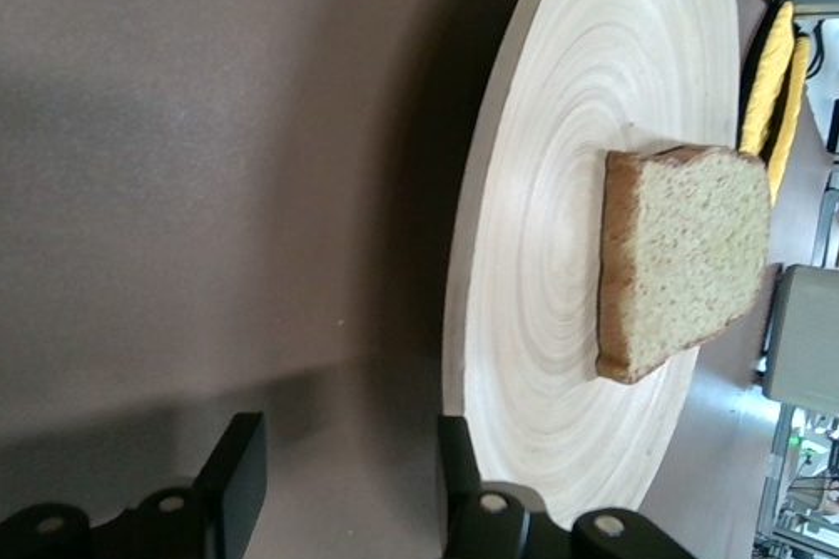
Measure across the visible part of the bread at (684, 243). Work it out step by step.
Actual size ≈ 11.1 cm
Edge pixels: (679, 350), (689, 146)
Apparent size = sqrt((689 - 679)^2 + (350 - 146)^2) = 204 px
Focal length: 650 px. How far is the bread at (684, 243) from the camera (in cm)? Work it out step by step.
Distance from the camera = focal length * actual size / apparent size = 650 * 11.1 / 204 = 35.4 cm
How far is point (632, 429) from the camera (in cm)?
35.5
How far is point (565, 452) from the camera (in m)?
0.31
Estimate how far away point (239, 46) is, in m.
0.15
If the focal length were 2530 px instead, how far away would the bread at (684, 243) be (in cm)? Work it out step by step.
Distance from the camera = focal length * actual size / apparent size = 2530 * 11.1 / 204 = 137.7 cm
